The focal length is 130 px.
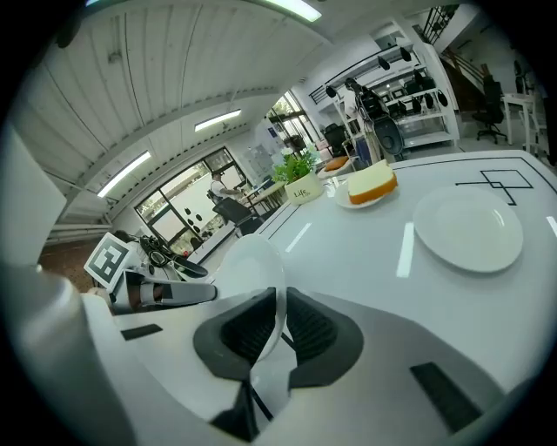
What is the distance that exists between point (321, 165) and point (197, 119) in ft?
11.475

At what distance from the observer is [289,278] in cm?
20.6

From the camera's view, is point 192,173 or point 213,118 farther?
point 192,173

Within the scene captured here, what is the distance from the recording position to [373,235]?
17.2 cm

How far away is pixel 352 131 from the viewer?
2364mm

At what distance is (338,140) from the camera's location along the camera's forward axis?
2.734m

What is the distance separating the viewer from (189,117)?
1.761 metres

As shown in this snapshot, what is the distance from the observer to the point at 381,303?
10.1cm

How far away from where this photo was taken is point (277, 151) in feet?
15.277

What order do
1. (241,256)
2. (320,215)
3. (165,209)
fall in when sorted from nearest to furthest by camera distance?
(241,256) → (320,215) → (165,209)

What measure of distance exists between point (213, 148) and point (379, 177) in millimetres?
4875

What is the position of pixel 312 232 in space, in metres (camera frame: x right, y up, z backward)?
(0.065, -0.016, -0.272)

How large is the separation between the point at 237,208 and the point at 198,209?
267.3 cm

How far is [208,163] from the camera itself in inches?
146.86

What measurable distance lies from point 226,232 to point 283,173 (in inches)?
155.96

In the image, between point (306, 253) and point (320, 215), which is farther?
point (320, 215)

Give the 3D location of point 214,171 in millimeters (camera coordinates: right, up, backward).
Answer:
(-2093, 1675, -3698)

